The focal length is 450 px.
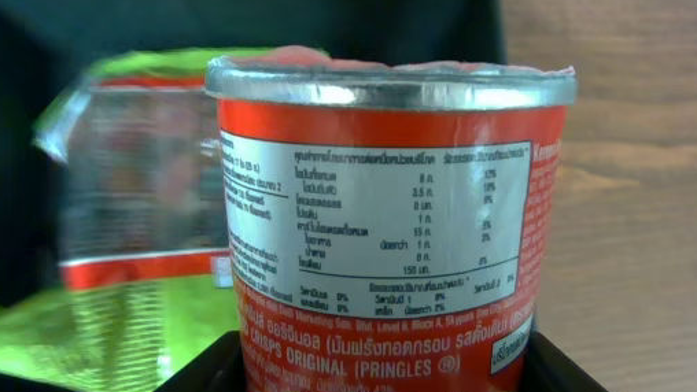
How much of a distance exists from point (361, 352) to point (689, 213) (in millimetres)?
253

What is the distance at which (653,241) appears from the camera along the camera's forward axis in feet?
0.75

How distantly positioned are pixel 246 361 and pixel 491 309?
0.143 feet

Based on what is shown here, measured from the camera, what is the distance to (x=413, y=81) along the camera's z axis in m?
0.06

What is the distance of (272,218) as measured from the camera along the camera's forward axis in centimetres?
6.6

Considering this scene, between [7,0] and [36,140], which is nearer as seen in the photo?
[7,0]

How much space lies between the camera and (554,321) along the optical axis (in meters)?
0.22

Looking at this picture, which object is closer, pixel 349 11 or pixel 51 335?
pixel 51 335

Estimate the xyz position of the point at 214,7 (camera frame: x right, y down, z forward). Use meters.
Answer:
(-0.053, -0.076, 0.183)

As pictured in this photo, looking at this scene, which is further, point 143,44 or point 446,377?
point 143,44

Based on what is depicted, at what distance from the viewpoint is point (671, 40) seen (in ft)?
0.82

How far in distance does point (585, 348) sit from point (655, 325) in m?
0.04

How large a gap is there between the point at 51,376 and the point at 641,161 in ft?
0.93

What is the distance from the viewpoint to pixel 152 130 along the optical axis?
0.18 m

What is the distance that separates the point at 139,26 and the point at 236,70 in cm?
15.8

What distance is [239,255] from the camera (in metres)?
0.07

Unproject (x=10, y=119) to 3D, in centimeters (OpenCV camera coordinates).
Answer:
(-13.6, -3.1, 18.9)

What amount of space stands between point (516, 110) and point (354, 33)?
15.6 centimetres

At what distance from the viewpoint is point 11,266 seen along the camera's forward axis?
18.7 cm

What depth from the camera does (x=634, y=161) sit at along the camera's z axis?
23.7 cm

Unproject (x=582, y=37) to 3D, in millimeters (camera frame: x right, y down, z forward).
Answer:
(135, -91, 247)

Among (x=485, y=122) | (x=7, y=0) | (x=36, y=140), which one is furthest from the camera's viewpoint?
(x=36, y=140)

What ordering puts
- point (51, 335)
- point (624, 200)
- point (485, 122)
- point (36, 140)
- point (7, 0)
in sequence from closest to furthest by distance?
point (485, 122) → point (51, 335) → point (7, 0) → point (36, 140) → point (624, 200)
